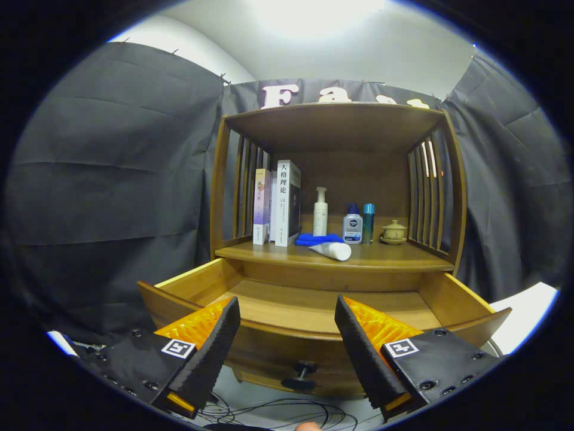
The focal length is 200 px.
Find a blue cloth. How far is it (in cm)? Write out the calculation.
Pixel: (306, 240)
Opposite edges: (296, 240), (342, 240)
Size in the image = 342 − 296 = 46 px
True size ≈ 12.9 cm
Distance from the camera = focal length × true size / size in the image = 200 × 12.9 / 46 = 56.1 cm
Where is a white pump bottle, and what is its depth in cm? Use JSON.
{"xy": [319, 207], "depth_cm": 60.1}
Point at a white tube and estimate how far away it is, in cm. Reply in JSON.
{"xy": [335, 250], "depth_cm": 37.1}
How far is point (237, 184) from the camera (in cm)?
50.6
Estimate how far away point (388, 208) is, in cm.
64.0
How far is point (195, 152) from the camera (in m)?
0.97
